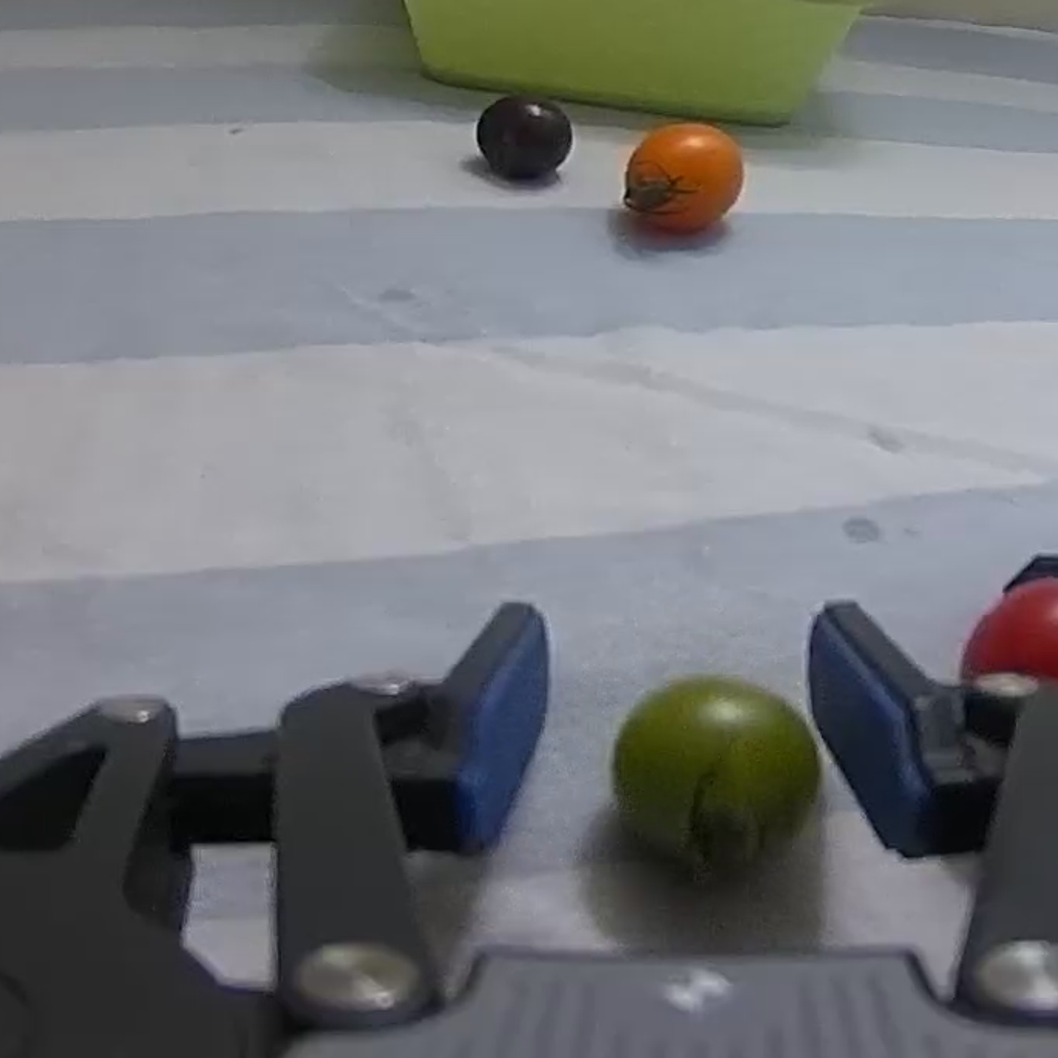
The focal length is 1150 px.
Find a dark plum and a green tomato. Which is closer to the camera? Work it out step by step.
Dark plum: pixel (524, 136), depth ≈ 30.7 cm
Green tomato: pixel (712, 774), depth ≈ 13.3 cm
Comparison: 13.3 < 30.7
Closer to the camera: green tomato
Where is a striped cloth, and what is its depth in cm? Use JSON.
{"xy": [53, 388], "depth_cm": 19.7}
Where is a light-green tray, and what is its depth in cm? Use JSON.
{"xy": [617, 28], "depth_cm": 36.2}
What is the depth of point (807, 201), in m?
0.34
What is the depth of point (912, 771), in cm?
10.6
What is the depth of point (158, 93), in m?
0.33
